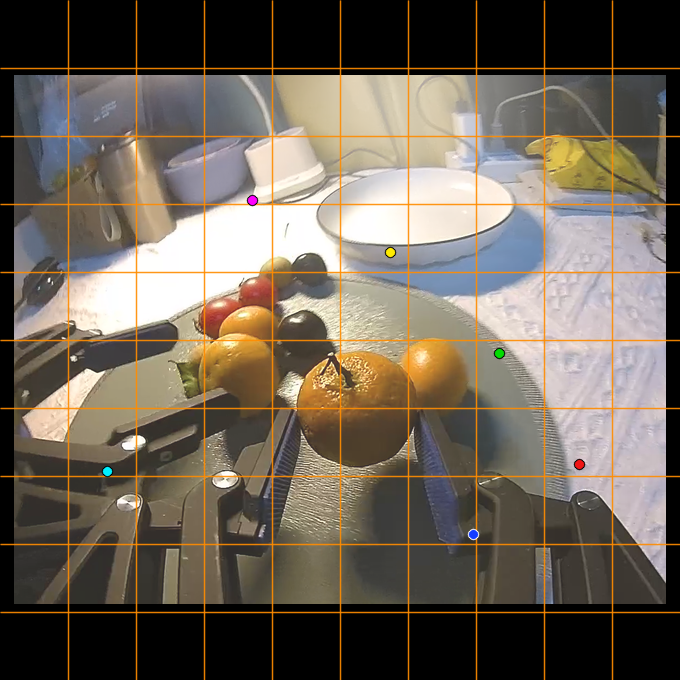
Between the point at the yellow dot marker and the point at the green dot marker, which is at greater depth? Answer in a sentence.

Measured from the camera, the farther of the point at the yellow dot marker and the point at the green dot marker is the point at the yellow dot marker.

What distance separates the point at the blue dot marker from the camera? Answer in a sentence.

From where the picture was taken, the point at the blue dot marker is about 6.1 centimetres away.

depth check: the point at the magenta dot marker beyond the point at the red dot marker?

yep

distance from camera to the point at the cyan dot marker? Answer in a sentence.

The camera sees the point at the cyan dot marker at a depth of 8.3 centimetres.

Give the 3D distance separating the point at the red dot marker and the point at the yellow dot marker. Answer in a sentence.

The point at the yellow dot marker lies at a distance from the point at the red dot marker of about 17.6 centimetres.

